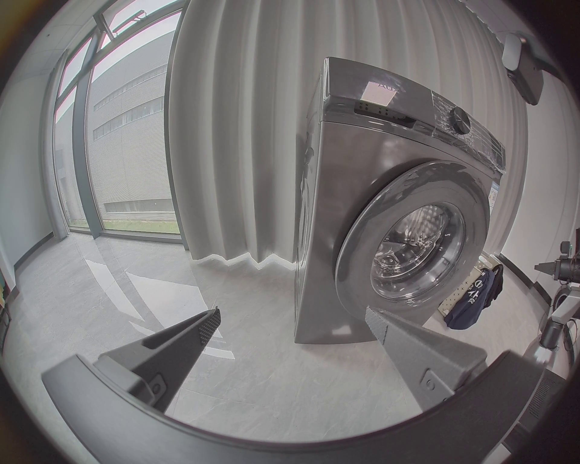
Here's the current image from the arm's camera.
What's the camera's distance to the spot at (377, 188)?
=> 10.6 inches.
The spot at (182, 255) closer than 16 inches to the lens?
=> No.
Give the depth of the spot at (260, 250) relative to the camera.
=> 37.4 inches.
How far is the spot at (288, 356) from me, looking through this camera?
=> 20.0 inches.
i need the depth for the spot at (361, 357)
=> 19.4 inches.
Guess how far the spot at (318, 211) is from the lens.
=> 11.6 inches.
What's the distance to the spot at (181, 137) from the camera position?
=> 25.0 inches.
